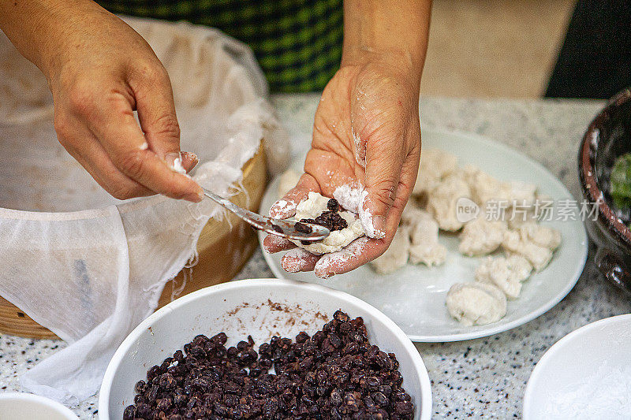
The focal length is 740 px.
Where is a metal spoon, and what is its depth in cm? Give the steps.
Position in the image: (271, 223)
Edge pixels: (203, 193), (325, 237)
Apparent size = √((325 - 203)² + (237 - 193)²) = 130 px
Actual size ≈ 9.4 cm
Depth = focal length · actual size / apparent size = 740 · 9.4 / 130 = 53.5 cm
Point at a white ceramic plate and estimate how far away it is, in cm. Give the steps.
Position in the image: (434, 284)
Edge pixels: (278, 276), (580, 222)
Apparent size = √((580 - 278)² + (276 - 222)²) = 307 px
Actual size ≈ 26.2 cm
Depth = focal length · actual size / apparent size = 740 · 26.2 / 307 = 63.2 cm
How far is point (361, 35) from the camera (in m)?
0.645
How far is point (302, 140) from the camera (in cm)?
76.4
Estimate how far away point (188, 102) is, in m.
0.776
